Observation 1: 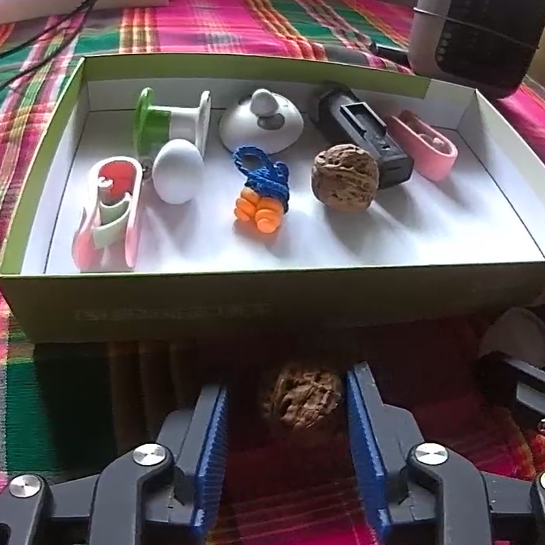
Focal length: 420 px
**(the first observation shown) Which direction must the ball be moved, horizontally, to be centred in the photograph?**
right

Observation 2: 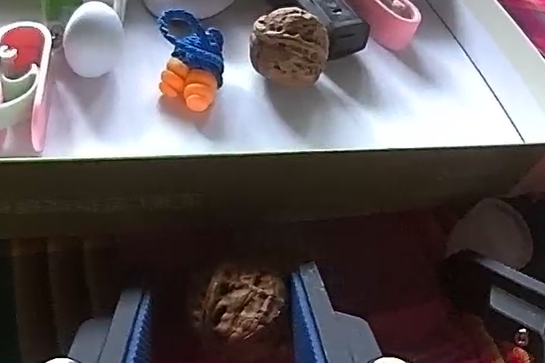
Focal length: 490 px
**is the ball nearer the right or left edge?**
left

